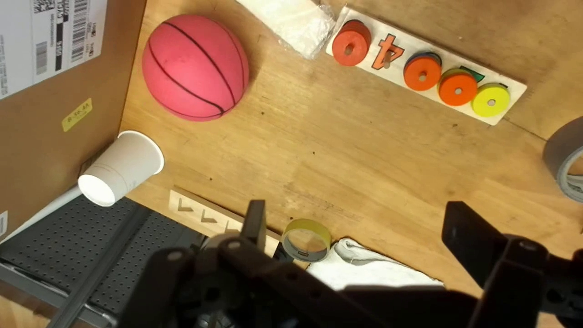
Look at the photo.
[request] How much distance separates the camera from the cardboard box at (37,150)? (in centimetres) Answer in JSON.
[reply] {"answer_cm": 37.7}
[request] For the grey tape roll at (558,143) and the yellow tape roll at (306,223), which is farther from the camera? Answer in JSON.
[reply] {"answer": "yellow tape roll"}
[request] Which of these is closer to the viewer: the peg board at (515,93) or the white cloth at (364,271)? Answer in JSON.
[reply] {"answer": "peg board"}
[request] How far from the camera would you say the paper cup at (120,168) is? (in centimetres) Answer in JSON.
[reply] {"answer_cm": 51.0}
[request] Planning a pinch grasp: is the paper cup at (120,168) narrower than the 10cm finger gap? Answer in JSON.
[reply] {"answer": true}
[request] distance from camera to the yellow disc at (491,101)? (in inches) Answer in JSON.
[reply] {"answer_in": 14.3}
